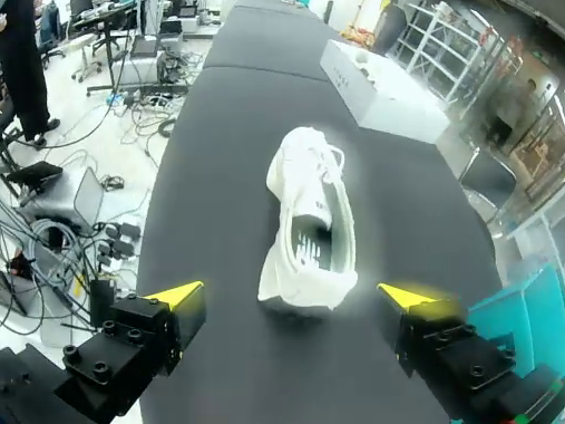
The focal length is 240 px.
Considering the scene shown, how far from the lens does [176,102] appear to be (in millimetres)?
1575

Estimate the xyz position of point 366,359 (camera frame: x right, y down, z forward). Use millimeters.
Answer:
(103, 189, 242)

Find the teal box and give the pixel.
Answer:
(524,312)

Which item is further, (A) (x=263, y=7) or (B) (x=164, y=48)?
(B) (x=164, y=48)

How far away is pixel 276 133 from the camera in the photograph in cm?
42.9

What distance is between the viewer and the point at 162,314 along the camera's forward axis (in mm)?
71

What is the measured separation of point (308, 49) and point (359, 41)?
4.37 metres

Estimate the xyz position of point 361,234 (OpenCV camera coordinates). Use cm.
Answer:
(12.1, 3.6, 34.6)

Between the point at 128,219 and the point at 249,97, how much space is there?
32.26 inches

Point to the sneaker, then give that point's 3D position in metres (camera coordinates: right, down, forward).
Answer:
[307, 222], at (0.026, 0.011, 0.248)

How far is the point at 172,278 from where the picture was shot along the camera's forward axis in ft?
0.82

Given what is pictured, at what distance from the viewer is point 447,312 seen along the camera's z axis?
0.07 metres

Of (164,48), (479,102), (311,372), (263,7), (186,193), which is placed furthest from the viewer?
(479,102)

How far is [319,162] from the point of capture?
0.28 meters

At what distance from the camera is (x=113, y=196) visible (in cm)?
97.9

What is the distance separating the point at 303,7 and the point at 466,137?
317.4 cm

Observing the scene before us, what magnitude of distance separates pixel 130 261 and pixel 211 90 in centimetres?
75.4

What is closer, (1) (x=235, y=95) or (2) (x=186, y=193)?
(2) (x=186, y=193)

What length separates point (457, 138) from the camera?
2.67m
